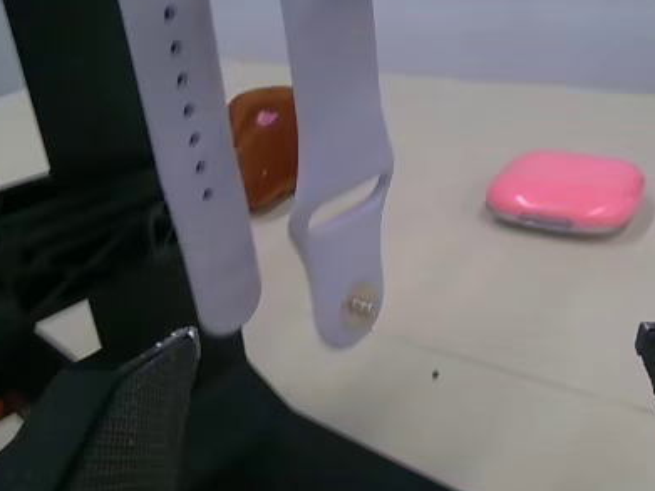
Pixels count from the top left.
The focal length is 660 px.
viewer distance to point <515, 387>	24.3 cm.
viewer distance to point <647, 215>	35.2 cm.
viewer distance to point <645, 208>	35.9 cm.
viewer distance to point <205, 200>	14.2 cm.
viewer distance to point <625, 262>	31.4 cm.
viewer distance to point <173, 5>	12.4 cm.
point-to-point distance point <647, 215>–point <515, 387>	16.5 cm.
